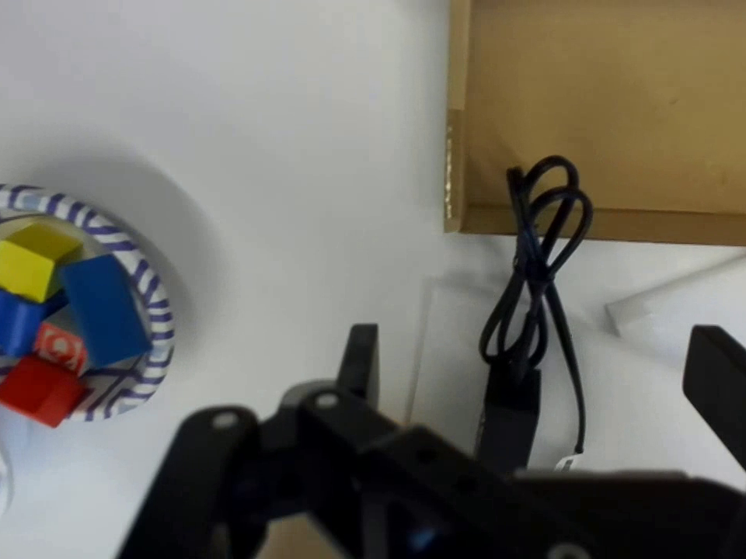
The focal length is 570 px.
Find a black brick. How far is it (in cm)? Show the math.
Pixel: (510, 412)
Edge pixels: (481, 413), (537, 424)
Size in the image = √((537 - 481)² + (424 - 413)²) = 57 px
Real size ≈ 2.8 cm
Depth = focal length · real size / size in the image = 570 · 2.8 / 57 = 28.0 cm
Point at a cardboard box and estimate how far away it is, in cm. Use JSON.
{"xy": [682, 116], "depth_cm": 28.4}
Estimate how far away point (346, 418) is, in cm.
10.9
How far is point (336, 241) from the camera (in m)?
0.330
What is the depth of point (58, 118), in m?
0.316
